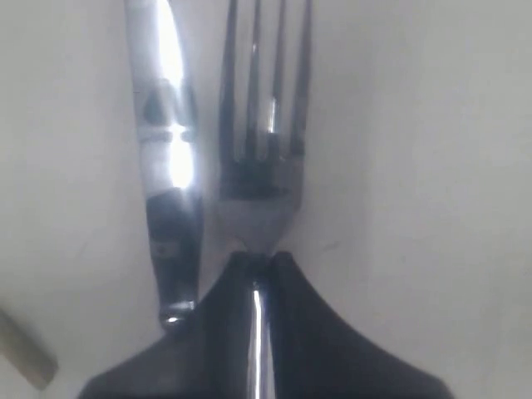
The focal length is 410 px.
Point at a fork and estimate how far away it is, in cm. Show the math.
Pixel: (261, 179)
Opposite edges: (219, 195), (300, 200)
Span in pixels = √((300 - 219)² + (200 - 195)²) = 81 px
True span ≈ 2.5 cm
Depth = focal length × true span / span in pixels = 410 × 2.5 / 81 = 12.7 cm
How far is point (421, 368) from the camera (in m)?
0.140
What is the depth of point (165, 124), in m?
0.116
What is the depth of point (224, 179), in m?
0.122
